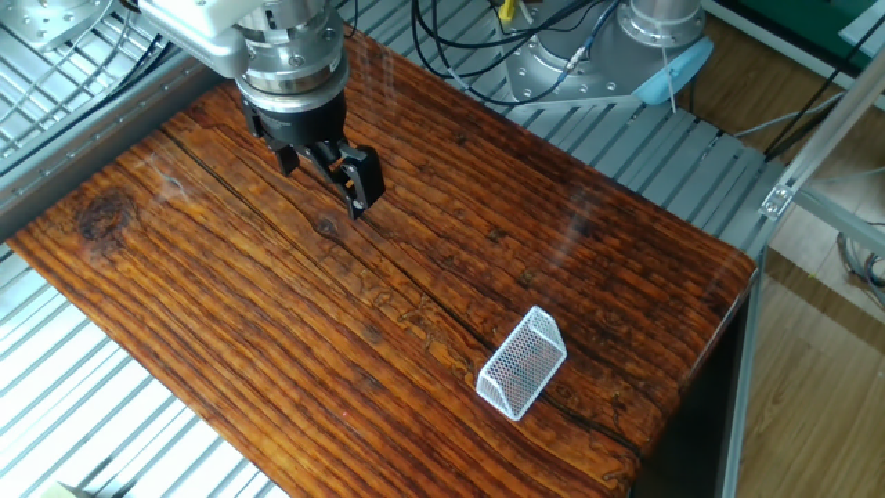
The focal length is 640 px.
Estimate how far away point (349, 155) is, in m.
0.546
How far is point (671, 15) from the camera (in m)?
0.789
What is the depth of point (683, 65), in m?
0.843
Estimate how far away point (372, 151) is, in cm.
54.6
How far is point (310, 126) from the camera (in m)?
0.515
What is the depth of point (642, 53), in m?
0.847
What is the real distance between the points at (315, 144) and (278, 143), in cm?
5.3
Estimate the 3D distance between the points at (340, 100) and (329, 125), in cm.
2.2
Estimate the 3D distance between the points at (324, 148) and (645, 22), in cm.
49.0
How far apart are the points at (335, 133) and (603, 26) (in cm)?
52.1
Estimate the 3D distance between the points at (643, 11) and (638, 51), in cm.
5.8
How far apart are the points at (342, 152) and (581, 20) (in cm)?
52.1
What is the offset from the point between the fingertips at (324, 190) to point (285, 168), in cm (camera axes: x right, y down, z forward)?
-4.0, -2.3, 0.2
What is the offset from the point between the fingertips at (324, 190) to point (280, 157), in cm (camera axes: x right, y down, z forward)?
-4.1, -3.1, -1.6
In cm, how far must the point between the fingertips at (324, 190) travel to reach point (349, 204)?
5.7
